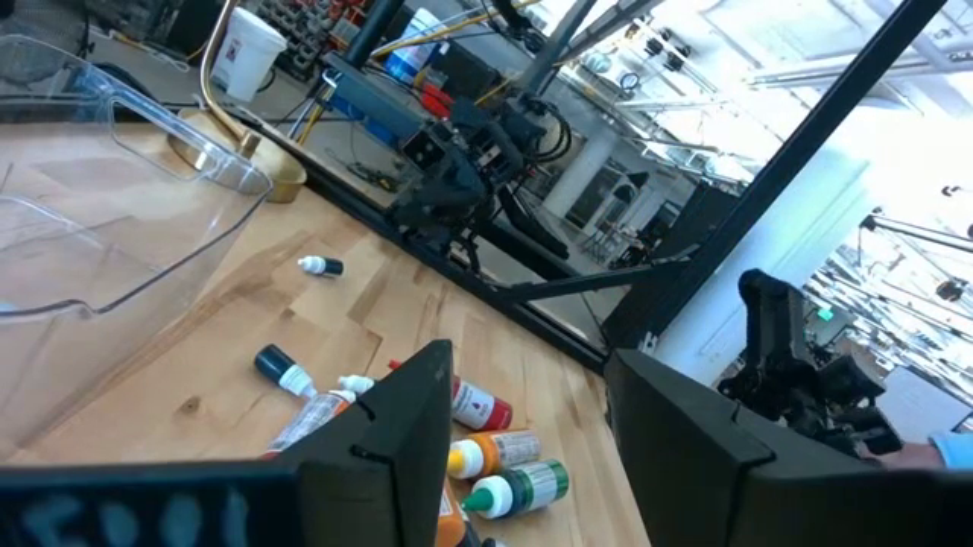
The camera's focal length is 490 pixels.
Input: From the jaws, how far left or right is the orange bottle at (491, 450)? (Unit: centimetres)
Output: Left 1.0 cm
Input: Along the approach axis only, how far from the fingertips to the orange bottle at (491, 450)? (Unit: centimetres)
Output: Roughly 22.0 cm
